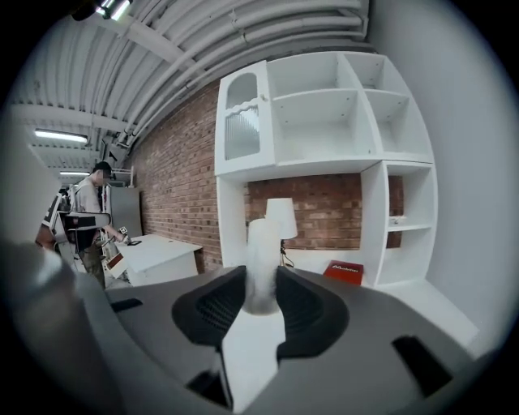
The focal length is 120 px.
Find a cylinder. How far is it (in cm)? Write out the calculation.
Position in the image: (262, 267)
Edges: (245, 266), (277, 267)
Size in pixels = √((277 − 245)² + (267 − 266)²) = 32 px
Actual size ≈ 2.8 cm
Depth = focal length × actual size ÷ size in pixels = 120 × 2.8 ÷ 32 = 10.5 cm
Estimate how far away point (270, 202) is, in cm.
55.3
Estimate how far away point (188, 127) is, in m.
1.115
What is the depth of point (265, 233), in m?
0.108
